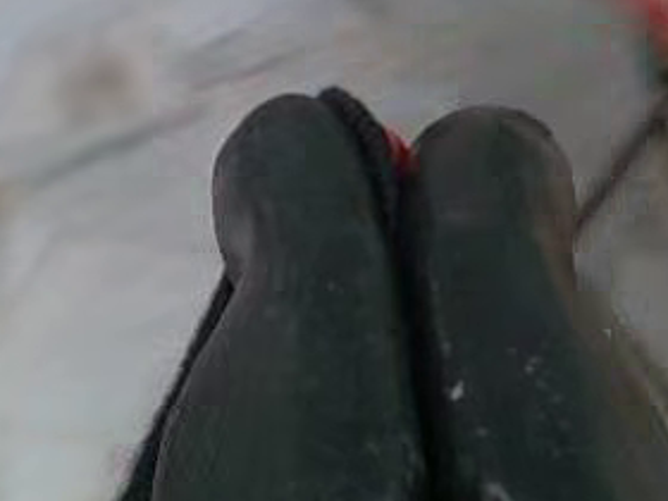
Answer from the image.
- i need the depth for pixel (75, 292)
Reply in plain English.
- Measured from the camera, pixel (75, 292) is 101.5 cm away.
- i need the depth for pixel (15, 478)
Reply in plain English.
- Measured from the camera, pixel (15, 478) is 87.0 cm away.
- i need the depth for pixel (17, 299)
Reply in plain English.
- Measured from the camera, pixel (17, 299) is 100.4 cm away.
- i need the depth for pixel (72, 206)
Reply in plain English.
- Measured from the camera, pixel (72, 206) is 111.3 cm away.
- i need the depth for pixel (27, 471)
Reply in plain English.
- Measured from the camera, pixel (27, 471) is 87.3 cm away.
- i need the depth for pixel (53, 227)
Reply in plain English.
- Measured from the camera, pixel (53, 227) is 108.4 cm away.
